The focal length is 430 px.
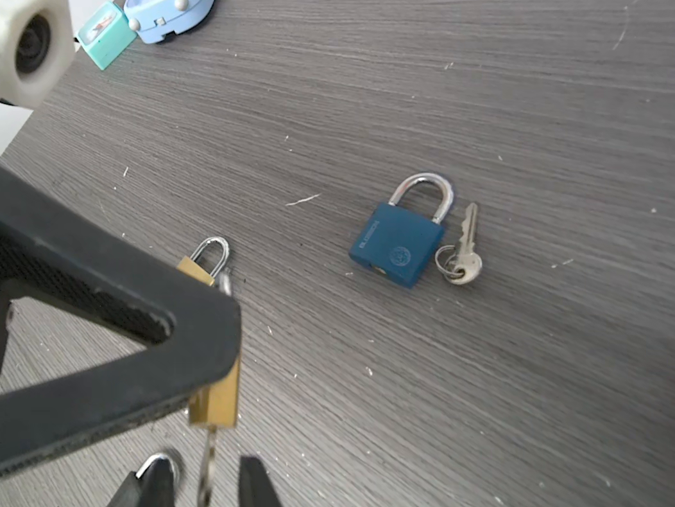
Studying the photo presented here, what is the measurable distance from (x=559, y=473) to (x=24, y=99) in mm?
242

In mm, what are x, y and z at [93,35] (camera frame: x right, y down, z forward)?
(-281, -241, 437)

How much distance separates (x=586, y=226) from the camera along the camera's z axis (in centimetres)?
25.0

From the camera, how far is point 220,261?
0.948ft

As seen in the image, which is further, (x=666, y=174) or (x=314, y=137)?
(x=314, y=137)

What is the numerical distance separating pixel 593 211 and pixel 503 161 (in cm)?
4.7

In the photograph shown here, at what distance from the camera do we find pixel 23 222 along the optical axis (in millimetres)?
71

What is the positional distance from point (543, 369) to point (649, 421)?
0.035 metres

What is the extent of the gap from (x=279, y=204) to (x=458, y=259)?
0.118m

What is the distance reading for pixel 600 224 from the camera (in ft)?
0.817

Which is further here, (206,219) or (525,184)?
(206,219)

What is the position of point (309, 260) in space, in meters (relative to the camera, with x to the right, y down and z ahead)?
(-0.021, 0.004, 0.280)

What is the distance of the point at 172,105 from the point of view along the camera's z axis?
1.266ft

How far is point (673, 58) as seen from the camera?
276mm

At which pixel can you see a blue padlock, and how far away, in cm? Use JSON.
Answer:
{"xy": [396, 245], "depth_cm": 25.3}

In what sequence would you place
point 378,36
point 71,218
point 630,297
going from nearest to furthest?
1. point 71,218
2. point 630,297
3. point 378,36

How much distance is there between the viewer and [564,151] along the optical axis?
0.269m

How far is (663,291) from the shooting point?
9.13 inches

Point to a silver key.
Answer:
(205, 474)
